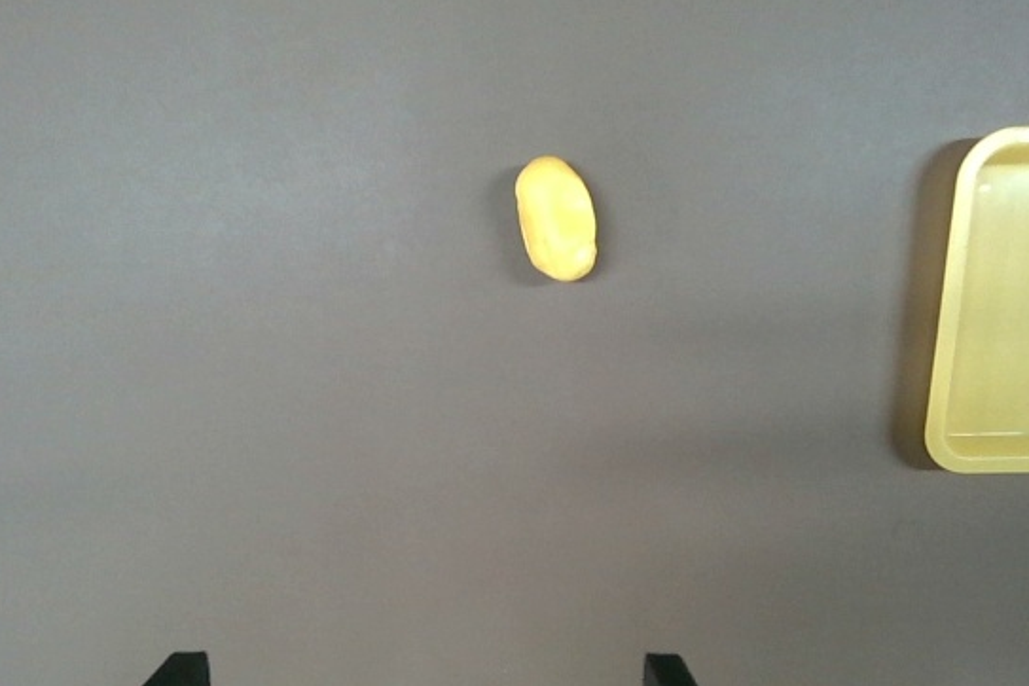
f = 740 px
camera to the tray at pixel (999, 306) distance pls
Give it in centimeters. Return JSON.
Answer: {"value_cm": 57.4}
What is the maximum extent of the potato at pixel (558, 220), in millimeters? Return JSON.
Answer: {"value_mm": 91}
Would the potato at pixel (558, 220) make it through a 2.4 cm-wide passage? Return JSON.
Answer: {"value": false}
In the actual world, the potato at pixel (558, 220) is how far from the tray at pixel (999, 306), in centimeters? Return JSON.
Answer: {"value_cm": 36.0}
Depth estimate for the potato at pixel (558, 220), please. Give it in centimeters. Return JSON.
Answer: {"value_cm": 53.5}
